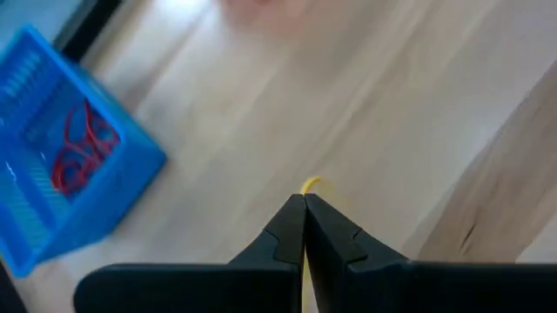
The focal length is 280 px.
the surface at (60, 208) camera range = 23cm
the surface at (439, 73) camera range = 17cm
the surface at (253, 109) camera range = 20cm
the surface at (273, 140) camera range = 19cm
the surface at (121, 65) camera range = 25cm
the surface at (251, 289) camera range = 4cm
